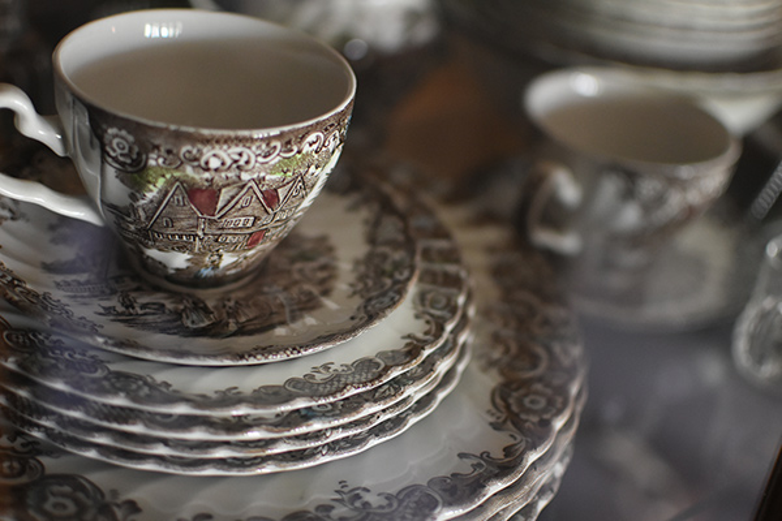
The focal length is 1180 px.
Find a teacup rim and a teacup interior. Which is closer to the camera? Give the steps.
Teacup rim: pixel (211, 130), depth ≈ 32.3 cm
Teacup interior: pixel (203, 70), depth ≈ 39.5 cm
Compare the depths: 32.3 < 39.5
Closer: teacup rim
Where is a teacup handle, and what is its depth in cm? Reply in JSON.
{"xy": [542, 197], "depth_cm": 45.1}
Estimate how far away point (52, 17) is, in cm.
47.3
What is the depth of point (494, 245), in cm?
44.2
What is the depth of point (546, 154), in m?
0.460
